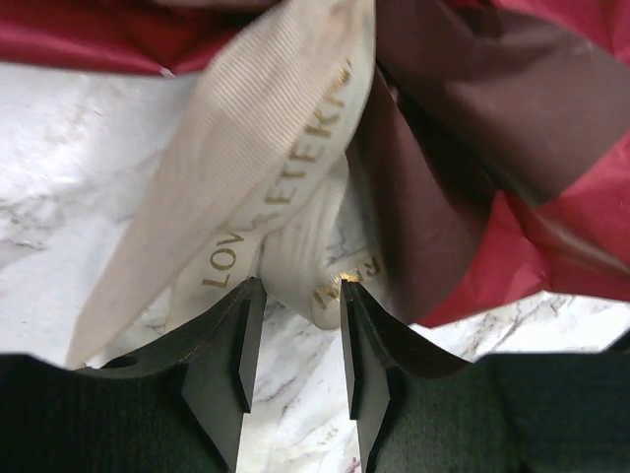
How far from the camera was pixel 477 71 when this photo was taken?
9.1cm

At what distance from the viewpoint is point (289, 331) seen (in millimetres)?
167

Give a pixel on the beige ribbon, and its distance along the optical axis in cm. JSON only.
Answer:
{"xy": [265, 148], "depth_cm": 9.6}

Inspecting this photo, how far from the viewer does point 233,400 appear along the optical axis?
0.326 feet

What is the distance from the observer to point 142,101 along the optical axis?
117mm

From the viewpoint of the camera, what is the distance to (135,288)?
0.395ft

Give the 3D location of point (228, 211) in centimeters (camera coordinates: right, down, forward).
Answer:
(-2.4, -0.8, 10.4)

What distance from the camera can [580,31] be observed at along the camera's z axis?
3.32 inches

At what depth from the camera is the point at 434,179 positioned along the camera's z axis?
0.390ft

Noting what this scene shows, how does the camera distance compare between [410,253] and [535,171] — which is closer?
[535,171]

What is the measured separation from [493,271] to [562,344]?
0.433ft

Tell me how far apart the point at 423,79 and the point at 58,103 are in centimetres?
10.3

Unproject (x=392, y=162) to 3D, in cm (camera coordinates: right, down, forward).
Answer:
(2.3, -2.4, 11.8)

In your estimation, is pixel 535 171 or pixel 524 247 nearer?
pixel 535 171

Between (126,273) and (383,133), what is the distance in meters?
0.091

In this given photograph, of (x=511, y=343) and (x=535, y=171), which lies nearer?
(x=535, y=171)

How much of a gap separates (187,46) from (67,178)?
0.181 ft

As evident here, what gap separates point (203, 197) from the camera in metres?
0.104
